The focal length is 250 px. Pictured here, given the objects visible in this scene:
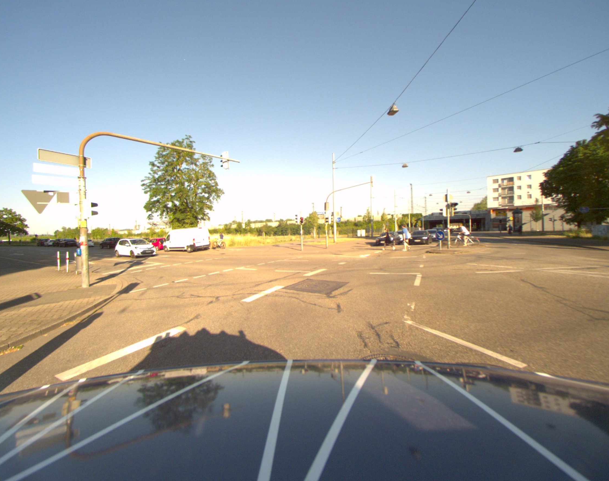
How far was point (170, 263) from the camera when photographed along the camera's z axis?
1464 cm

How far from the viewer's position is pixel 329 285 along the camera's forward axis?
7.38 meters

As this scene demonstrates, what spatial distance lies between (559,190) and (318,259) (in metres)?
49.9

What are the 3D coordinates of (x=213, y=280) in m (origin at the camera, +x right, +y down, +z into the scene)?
(-3.32, 1.44, 8.78)

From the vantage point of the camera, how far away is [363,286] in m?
7.09

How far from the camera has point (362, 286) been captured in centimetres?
709

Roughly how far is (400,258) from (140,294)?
39.8 feet

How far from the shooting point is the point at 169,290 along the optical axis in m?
7.62

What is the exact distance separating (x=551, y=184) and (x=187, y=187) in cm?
5978

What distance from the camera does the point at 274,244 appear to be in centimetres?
3238

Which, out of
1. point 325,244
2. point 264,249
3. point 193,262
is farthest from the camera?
point 325,244

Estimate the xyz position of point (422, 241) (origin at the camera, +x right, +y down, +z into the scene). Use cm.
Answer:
(1104, 4, 2424)

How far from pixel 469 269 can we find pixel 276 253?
1407 cm

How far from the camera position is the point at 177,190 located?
103 feet

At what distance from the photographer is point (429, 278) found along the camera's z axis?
7.88m

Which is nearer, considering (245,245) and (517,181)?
(245,245)

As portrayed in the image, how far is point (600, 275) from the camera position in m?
7.98

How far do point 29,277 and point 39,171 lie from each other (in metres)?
7.10

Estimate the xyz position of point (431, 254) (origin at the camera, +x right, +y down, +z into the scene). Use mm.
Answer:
(7221, 794, 14814)

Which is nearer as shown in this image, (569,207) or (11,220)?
(569,207)

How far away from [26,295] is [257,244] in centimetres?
2429

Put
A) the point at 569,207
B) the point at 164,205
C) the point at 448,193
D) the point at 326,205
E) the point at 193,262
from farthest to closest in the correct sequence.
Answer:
1. the point at 569,207
2. the point at 164,205
3. the point at 326,205
4. the point at 448,193
5. the point at 193,262

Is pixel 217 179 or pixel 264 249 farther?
pixel 217 179
